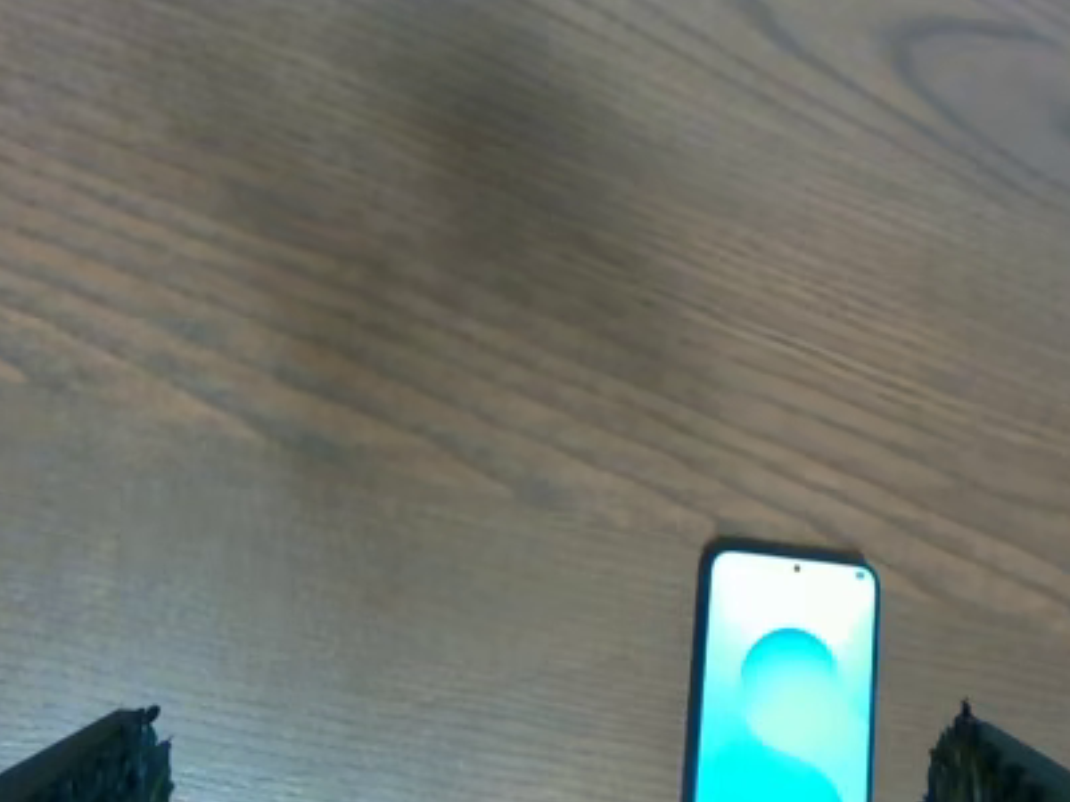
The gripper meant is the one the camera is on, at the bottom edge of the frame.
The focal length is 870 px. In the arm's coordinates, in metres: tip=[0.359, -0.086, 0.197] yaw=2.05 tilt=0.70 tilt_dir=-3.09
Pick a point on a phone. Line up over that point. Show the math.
Phone: at (790, 600)
Where the gripper would land: (346, 659)
Offset right in the image ≈ 0.163 m
Offset up in the image ≈ 0.021 m
Image right, in the arm's axes = (cos(yaw), sin(yaw)) = (cos(2.05), sin(2.05)) = (-0.461, 0.887)
Image up, in the arm's axes = (-sin(yaw), cos(yaw)) = (-0.887, -0.461)
Move = offset right · image right + offset up · image up = 0.163 · (-0.461, 0.887) + 0.021 · (-0.887, -0.461) = (-0.094, 0.135) m
Goal = tip + move = (0.359, -0.086) + (-0.094, 0.135) = (0.265, 0.049) m
Length of the move = √((-0.094)² + 0.135²) = 0.165 m
Lined up before the move (within 0.02 m)? 0.165 ≥ 0.02, so no
